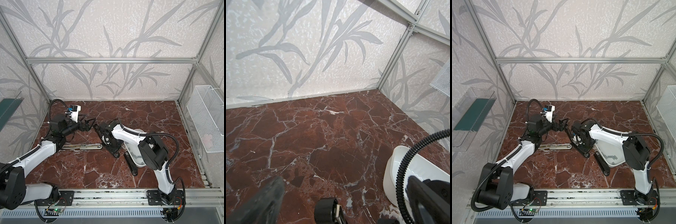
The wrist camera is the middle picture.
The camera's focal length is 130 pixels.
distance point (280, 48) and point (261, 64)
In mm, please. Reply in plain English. The actual distance between point (280, 48) and point (261, 64) is close to 72 mm.
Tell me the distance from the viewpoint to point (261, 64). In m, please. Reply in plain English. The camera is separated from point (261, 64) by 0.396 m.
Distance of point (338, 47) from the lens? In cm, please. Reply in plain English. Point (338, 47) lies at roughly 51.0 cm from the camera.
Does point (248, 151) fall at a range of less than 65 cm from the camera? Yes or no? yes
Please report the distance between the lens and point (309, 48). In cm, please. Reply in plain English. The range from the camera to point (309, 48) is 44.9 cm.
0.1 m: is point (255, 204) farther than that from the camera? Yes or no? no
